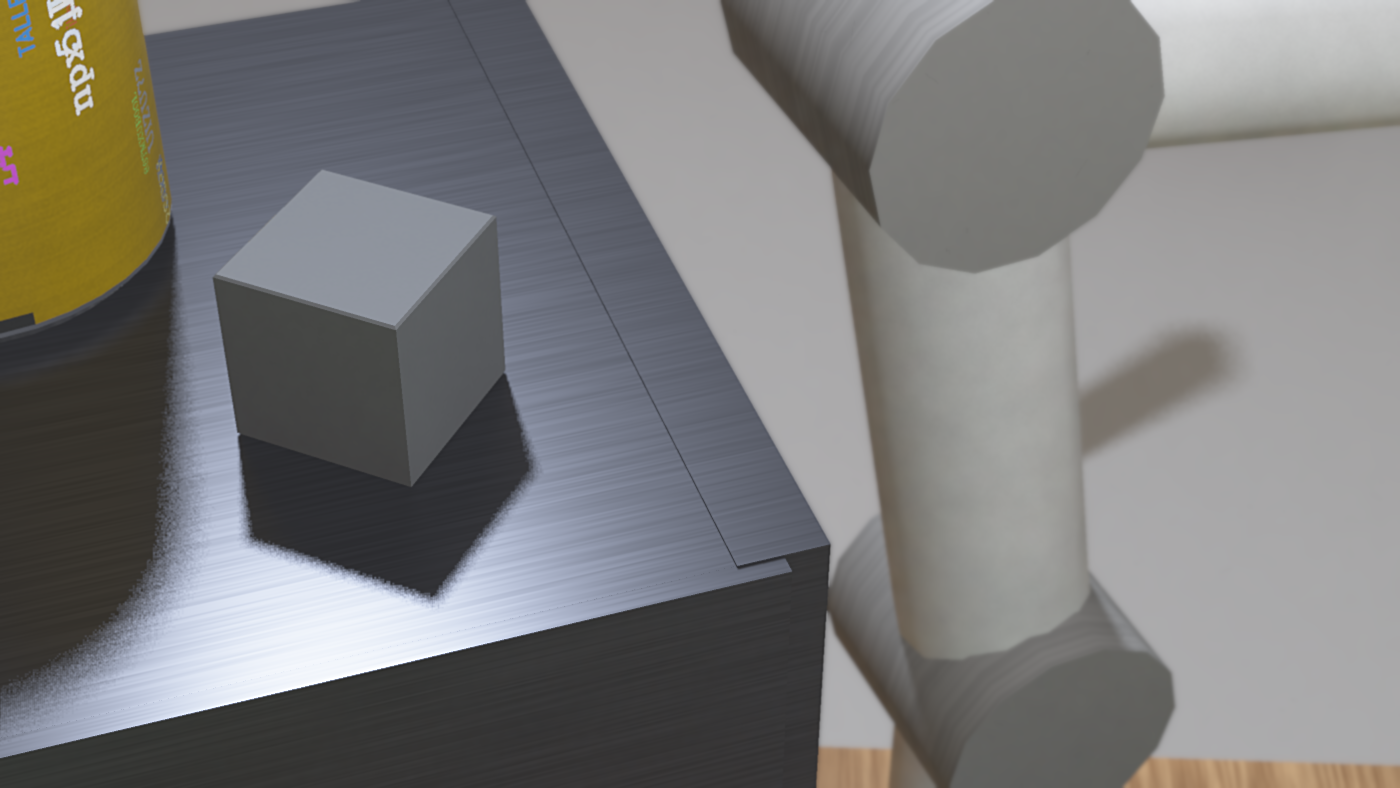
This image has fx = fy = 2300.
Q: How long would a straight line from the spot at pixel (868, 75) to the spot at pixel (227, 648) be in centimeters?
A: 27.4 centimeters
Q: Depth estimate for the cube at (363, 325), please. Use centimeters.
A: 36.4 centimeters
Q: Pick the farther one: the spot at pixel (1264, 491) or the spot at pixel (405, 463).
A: The spot at pixel (1264, 491)
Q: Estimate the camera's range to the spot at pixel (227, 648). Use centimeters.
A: 35.4 centimeters
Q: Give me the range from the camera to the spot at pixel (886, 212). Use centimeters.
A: 58.7 centimeters
